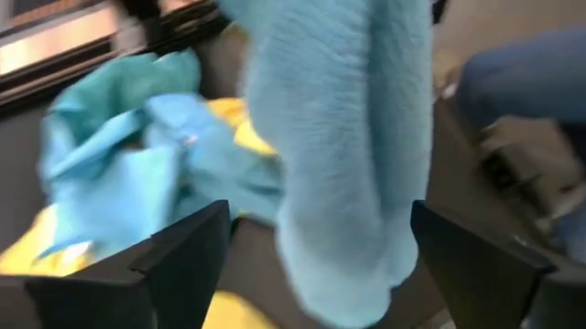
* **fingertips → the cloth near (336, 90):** 4.6 centimeters
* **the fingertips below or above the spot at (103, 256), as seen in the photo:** above
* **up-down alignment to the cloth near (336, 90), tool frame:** up 4.5 centimeters
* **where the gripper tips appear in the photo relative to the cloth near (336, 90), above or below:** below
